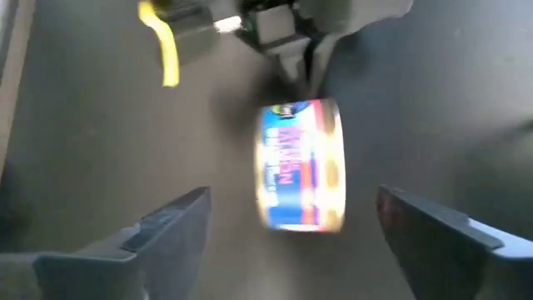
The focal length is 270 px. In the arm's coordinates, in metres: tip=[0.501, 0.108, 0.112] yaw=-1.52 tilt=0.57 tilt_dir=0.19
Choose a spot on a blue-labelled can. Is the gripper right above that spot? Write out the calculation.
Blue-labelled can: pixel (301, 172)
Spot straight below the gripper: (296, 199)
Offset right in the image ≈ 0.003 m
Offset up in the image ≈ 0.016 m
Image right, in the arm's axes = (cos(yaw), sin(yaw)) = (cos(-1.52), sin(-1.52)) = (0.051, -0.999)
Image up, in the arm's axes = (-sin(yaw), cos(yaw)) = (0.999, 0.051)
Move = offset right × image right + offset up × image up = 0.003 × (0.051, -0.999) + 0.016 × (0.999, 0.051) = (0.016, -0.002) m
Goal = tip + move = (0.501, 0.108) + (0.016, -0.002) = (0.517, 0.106) m
Distance to move = √(0.016² + (-0.002)²) = 0.016 m
Lined up (within 0.02 m)? 0.016 < 0.02, so yes
